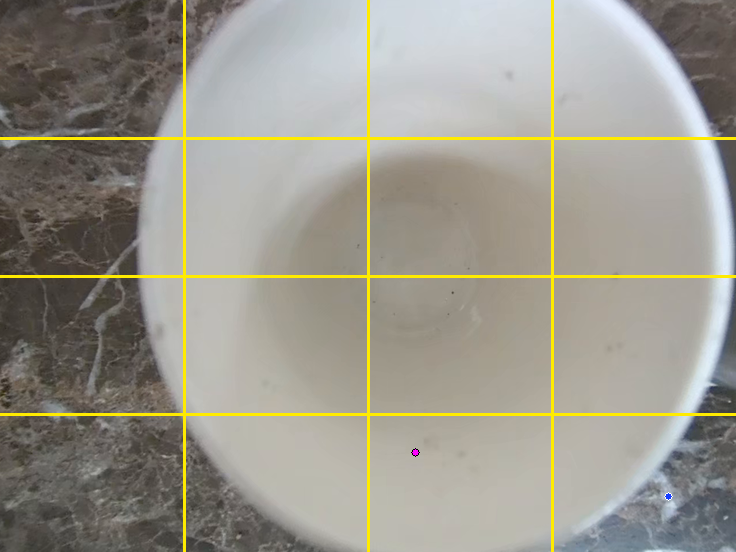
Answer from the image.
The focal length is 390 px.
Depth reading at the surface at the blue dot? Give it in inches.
6.0 inches
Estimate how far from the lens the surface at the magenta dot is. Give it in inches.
2.8 inches
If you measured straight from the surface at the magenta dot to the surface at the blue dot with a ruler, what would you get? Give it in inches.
6.2 inches
